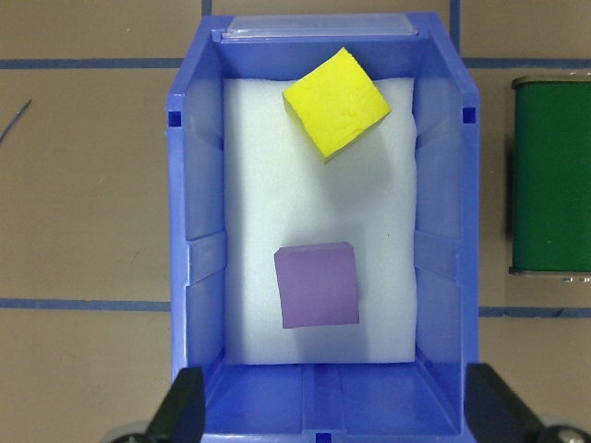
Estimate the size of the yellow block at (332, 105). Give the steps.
Actual size: about 6.1 cm
Endpoints: (304, 127), (369, 79)
Size in the image = sqrt((369 - 304)^2 + (127 - 79)^2) = 81 px
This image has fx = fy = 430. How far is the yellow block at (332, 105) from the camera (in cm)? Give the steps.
Depth = focal length * actual size / size in the image = 430 * 6.1 / 81 = 32.4 cm
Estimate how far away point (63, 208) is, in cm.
42.1
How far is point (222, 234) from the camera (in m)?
0.364
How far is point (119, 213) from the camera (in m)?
0.419
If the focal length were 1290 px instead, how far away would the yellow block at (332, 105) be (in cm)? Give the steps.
Depth = focal length * actual size / size in the image = 1290 * 6.1 / 81 = 97.1 cm
